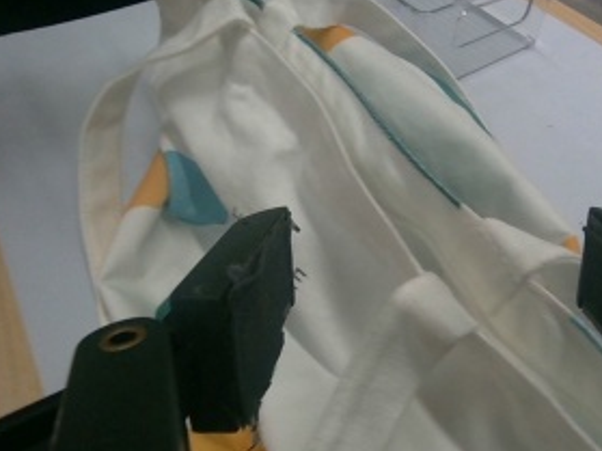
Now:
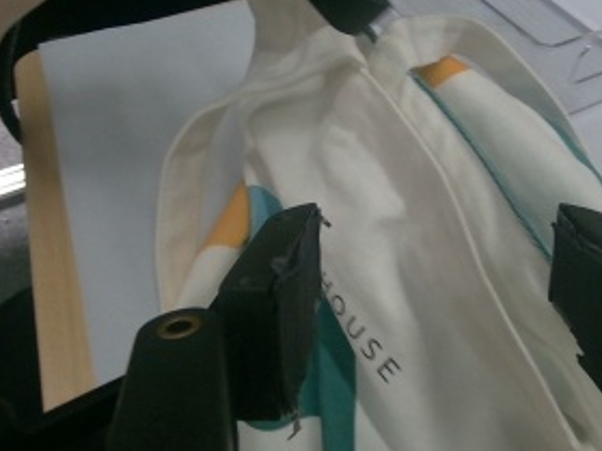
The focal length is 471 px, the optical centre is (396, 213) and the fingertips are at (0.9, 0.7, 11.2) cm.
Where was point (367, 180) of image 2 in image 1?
[265, 123]
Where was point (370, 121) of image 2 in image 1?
[262, 73]
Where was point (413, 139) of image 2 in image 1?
[298, 82]
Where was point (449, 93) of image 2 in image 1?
[340, 55]
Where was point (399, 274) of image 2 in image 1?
[297, 196]
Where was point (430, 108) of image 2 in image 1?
[311, 57]
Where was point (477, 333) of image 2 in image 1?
[362, 229]
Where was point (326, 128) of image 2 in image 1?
[226, 85]
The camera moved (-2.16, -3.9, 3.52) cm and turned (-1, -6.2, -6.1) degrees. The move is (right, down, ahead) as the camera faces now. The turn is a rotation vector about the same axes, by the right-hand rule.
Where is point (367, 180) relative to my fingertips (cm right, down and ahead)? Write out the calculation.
Same point in image 1: (265, 123)
Lens distortion: small
Without the rotation = (265, 123) rotated by (1, 6.2, 6.1) degrees = (328, 106)
Shift in y = 106 − 180 = -74 px
Pixels from centre = 106 − 213 = -107 px
Depth = (focal length × move down − pixels from centre × move ahead) / shift = (471 × (-3.9) − (-107) × 3.52) / (-74) = (-1836.9 − (-376.64)) / (-74) = -1460.26 / (-74) = 19.7 cm
Right of the camera = (x − centre x) × depth / focal length = (367 − 396) × 19.7 / 471 = -1.2 cm
Down from the camera = (y − centre y) × depth / focal length = (180 − 213) × 19.7 / 471 = -1.4 cm
From the fingertips = (right, down, depth) − fingertips = (-1.2, -1.4, 19.7) − (0.9, 0.7, 11.2) = (-2.1, -2.1, 8.5) cm
Between the fingers? no
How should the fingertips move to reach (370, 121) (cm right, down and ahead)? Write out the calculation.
Same point in image 1: (262, 73)
Lens distortion: small
Without the rotation = (262, 73) rotated by (1, 6.2, 6.1) degrees = (331, 57)
Shift in y = 57 − 121 = -64 px
Pixels from centre = 57 − 213 = -156 px
Depth = (focal length × move down − pixels from centre × move ahead) / shift = (471 × (-3.9) − (-156) × 3.52) / (-64) = (-1836.9 − (-549.12)) / (-64) = -1287.78 / (-64) = 20.1 cm
Right of the camera = (x − centre x) × depth / focal length = (370 − 396) × 20.1 / 471 = -1.1 cm
Down from the camera = (y − centre y) × depth / focal length = (121 − 213) × 20.1 / 471 = -3.9 cm
From the fingertips = (right, down, depth) − fingertips = (-1.1, -3.9, 20.1) − (0.9, 0.7, 11.2) = (-2.0, -4.6, 8.9) cm
Between the fingers? no
